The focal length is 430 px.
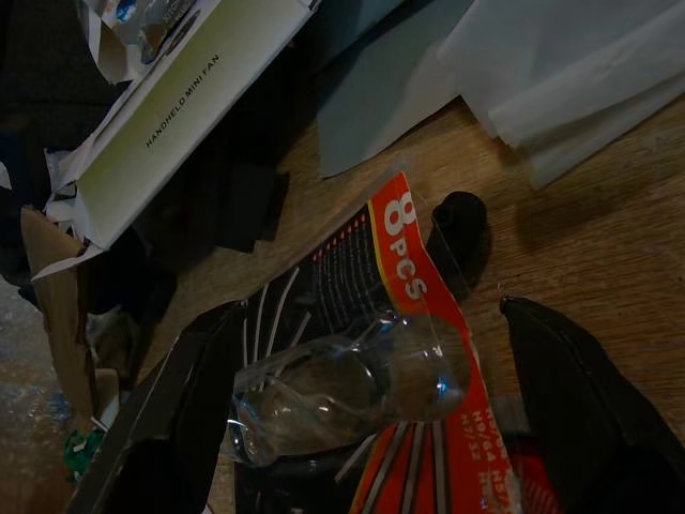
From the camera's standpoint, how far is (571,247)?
11.4 centimetres

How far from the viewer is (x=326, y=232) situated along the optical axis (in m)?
0.173

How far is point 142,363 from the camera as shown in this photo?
284 millimetres

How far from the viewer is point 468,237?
130mm

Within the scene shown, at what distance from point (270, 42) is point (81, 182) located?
0.375 ft

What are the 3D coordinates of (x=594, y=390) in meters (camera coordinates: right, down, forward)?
(0.042, 0.023, 0.072)

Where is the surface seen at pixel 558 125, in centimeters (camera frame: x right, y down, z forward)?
(5.4, -3.1, 10.8)

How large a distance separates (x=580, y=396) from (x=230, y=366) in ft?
0.223

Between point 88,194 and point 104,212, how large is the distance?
0.015 metres

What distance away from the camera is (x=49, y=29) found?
0.879 ft

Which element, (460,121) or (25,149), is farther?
(25,149)

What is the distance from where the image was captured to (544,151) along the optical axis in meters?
0.117

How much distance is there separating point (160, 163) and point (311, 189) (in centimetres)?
6.5

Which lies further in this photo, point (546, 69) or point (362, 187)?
point (362, 187)

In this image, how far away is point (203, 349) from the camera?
0.263 feet

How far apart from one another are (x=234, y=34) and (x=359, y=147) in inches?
2.57

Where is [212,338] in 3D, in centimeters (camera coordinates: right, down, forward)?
(-2.5, 1.7, 8.4)

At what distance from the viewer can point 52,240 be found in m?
0.208

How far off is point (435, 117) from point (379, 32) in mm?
56

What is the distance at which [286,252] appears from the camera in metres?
0.195

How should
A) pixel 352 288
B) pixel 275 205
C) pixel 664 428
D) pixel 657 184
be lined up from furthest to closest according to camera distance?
pixel 275 205, pixel 352 288, pixel 657 184, pixel 664 428

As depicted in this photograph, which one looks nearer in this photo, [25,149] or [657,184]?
[657,184]

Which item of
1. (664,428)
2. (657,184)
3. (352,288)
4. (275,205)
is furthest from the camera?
(275,205)
